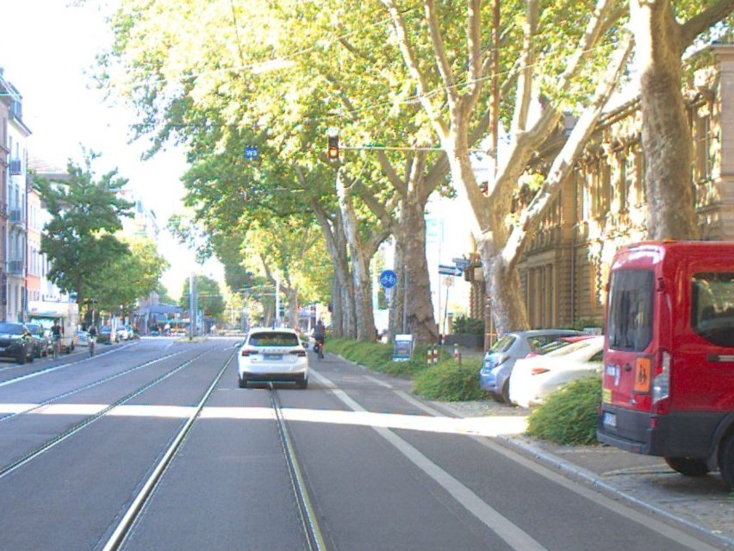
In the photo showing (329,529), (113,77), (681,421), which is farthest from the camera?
(113,77)

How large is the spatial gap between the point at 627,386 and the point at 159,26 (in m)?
34.1

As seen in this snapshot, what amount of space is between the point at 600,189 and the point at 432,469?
50982mm

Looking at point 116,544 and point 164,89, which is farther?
point 164,89

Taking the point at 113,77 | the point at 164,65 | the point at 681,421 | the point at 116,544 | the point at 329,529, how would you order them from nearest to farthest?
the point at 116,544 < the point at 329,529 < the point at 681,421 < the point at 164,65 < the point at 113,77

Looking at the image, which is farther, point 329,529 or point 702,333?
point 702,333

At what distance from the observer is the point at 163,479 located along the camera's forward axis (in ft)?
44.9

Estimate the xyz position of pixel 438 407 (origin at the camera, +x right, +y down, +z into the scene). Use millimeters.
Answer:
(1448, 2551, 28407)

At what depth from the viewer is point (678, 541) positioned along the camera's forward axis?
11.1 meters

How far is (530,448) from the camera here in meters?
19.7

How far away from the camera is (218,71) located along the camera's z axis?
147 feet

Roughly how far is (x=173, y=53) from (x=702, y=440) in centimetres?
3374

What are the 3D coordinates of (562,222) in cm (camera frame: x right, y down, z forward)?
(965, -246, 6993)

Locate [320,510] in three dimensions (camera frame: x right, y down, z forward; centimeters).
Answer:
(-39, 186, 1157)

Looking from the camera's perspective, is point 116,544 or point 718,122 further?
point 718,122

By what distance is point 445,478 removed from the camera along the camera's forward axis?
48.3 feet

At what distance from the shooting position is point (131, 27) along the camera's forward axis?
169ft

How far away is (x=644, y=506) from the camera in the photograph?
1364 centimetres

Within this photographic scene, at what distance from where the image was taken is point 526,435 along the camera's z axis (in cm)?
2146

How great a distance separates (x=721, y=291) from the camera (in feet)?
46.8

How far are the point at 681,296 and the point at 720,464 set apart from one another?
5.42 ft

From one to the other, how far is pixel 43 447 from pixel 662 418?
7.60 meters

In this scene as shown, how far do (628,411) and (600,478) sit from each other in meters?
1.28
